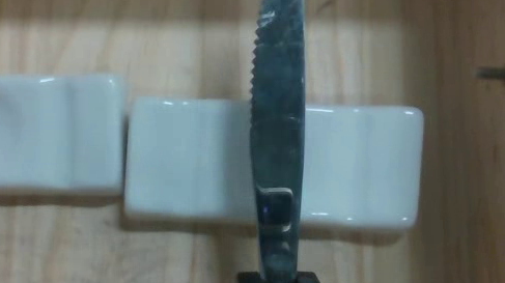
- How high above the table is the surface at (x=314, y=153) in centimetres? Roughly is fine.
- Roughly 2 centimeters
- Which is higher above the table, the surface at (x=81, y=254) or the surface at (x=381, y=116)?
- The surface at (x=381, y=116)
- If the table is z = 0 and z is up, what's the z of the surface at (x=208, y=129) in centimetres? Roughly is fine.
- Roughly 2 centimeters
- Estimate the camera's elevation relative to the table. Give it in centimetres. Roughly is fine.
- Roughly 25 centimeters
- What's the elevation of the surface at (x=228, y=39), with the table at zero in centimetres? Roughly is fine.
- Roughly 0 centimeters
